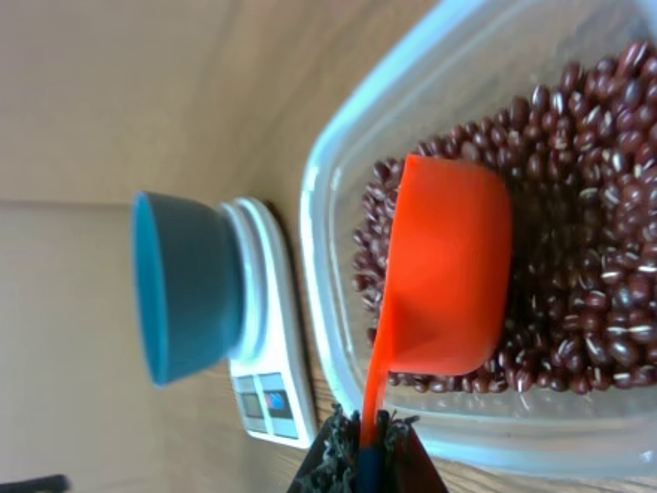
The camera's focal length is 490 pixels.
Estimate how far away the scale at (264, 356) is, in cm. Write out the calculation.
Physical size ≈ 21.4 cm
Edge pixels: (242, 198), (279, 442)
Size in pixels = √((279 - 242)² + (442 - 198)²) = 247 px
Depth = focal length · physical size / size in pixels = 490 · 21.4 / 247 = 42.5 cm
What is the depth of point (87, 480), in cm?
100.7
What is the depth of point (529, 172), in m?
0.154
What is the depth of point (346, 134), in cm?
17.5
